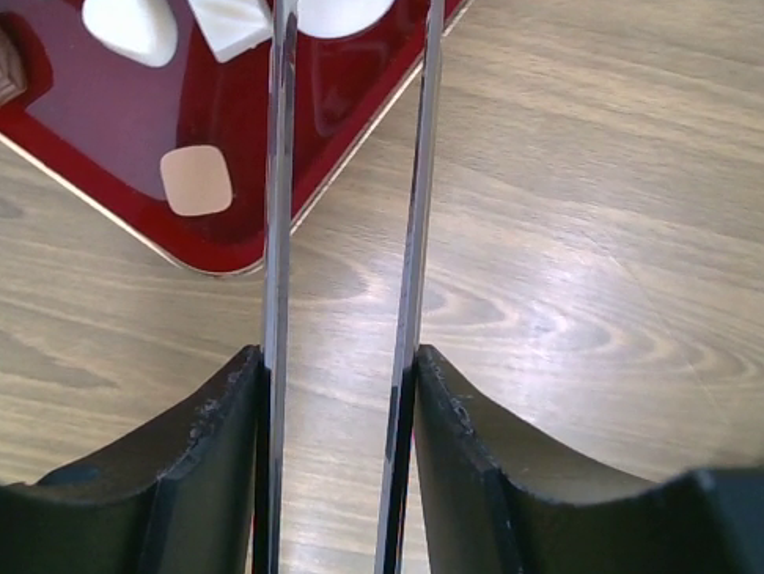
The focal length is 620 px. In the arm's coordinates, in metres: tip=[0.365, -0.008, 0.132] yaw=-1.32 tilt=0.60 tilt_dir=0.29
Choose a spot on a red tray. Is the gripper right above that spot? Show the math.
Red tray: at (96, 120)
Going straight down, the gripper lands at: (348, 248)
Offset right in the picture ≈ -0.103 m
Offset up in the picture ≈ 0.054 m
Picture right, in the arm's axes = (cos(yaw), sin(yaw)) = (cos(-1.32), sin(-1.32)) = (0.248, -0.969)
Picture up, in the arm's axes = (-sin(yaw), cos(yaw)) = (0.969, 0.248)
Move = offset right · picture right + offset up · picture up = -0.103 · (0.248, -0.969) + 0.054 · (0.969, 0.248) = (0.027, 0.113) m
New position = tip + move = (0.365, -0.008) + (0.027, 0.113) = (0.392, 0.105) m
Distance to move = √(0.027² + 0.113²) = 0.116 m
Lined up (within 0.02 m)? 0.116 ≥ 0.02, so no
